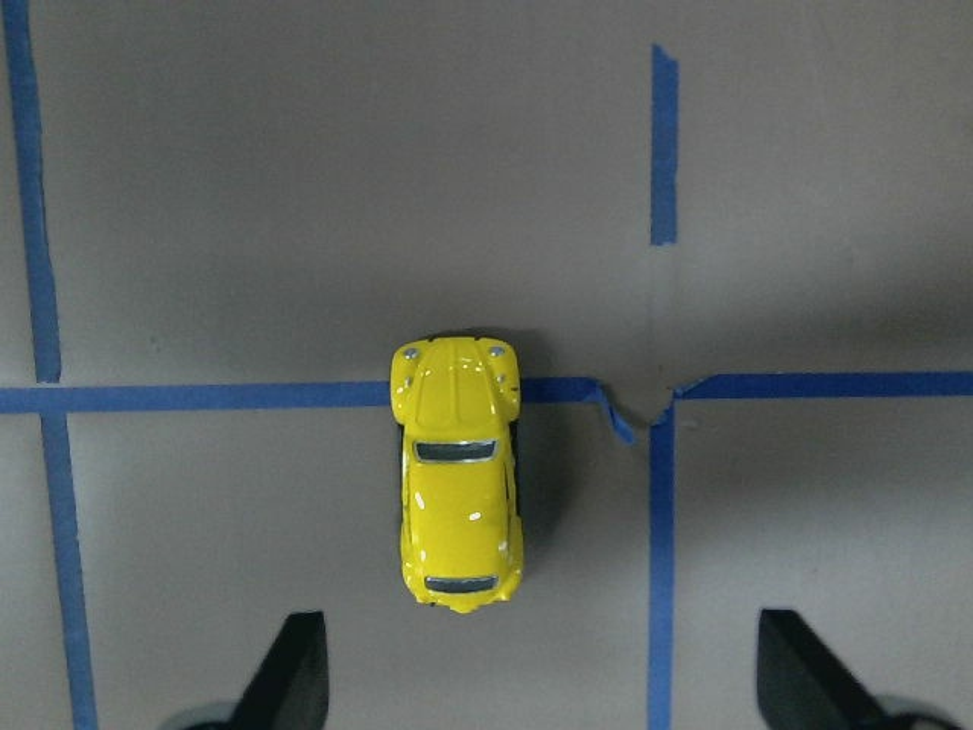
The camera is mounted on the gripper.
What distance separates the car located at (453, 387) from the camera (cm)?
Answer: That's 25.4 centimeters.
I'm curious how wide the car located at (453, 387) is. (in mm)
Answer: About 41 millimeters.
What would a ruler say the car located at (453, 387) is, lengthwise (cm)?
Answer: That's around 10.3 centimeters.
